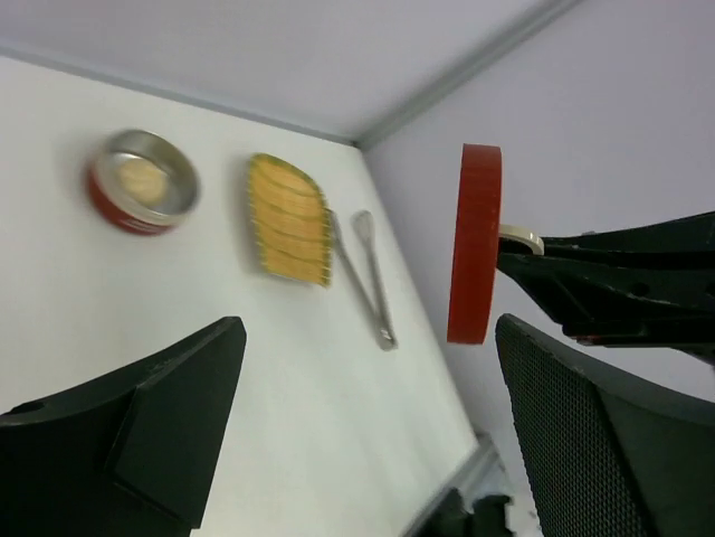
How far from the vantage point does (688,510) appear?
0.061 metres

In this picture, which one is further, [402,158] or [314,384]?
[402,158]

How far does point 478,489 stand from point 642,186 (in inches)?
24.88

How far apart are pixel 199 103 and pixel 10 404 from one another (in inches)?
18.83

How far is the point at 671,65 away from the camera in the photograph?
0.714 m

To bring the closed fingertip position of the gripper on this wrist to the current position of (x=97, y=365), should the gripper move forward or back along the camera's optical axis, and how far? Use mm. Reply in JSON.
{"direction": "forward", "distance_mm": 265}

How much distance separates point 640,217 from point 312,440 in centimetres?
66.6

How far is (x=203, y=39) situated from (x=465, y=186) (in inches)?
19.87

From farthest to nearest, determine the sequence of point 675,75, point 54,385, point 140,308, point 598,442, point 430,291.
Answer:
point 430,291 → point 675,75 → point 140,308 → point 54,385 → point 598,442

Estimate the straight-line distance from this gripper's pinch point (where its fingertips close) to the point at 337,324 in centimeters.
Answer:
56.6

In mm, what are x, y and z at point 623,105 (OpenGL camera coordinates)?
(456, 286, -755)

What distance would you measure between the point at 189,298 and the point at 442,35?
0.613 meters

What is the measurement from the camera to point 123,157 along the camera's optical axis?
1.609ft

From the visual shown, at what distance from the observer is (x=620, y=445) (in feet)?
0.241

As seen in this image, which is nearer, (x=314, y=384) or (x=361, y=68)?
(x=314, y=384)

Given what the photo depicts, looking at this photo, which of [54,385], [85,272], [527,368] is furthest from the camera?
[85,272]

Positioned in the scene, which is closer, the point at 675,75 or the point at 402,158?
the point at 675,75

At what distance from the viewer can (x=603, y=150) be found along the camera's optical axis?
0.779 meters

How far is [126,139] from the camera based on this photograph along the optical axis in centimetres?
48.8

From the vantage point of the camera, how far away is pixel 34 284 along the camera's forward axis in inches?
15.70

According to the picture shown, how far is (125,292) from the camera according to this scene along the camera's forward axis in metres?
0.463

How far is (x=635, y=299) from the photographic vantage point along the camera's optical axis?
23.7 cm

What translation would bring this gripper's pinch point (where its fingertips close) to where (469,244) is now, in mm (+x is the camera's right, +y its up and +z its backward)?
(49, 31, -55)

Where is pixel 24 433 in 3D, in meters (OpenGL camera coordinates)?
(-0.044, -0.021, -0.056)

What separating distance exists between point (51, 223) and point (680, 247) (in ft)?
1.713

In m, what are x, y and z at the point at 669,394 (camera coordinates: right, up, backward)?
(0.057, -0.023, -0.080)

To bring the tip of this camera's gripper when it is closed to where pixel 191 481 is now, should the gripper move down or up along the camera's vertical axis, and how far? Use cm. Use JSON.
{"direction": "down", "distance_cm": 3.3}
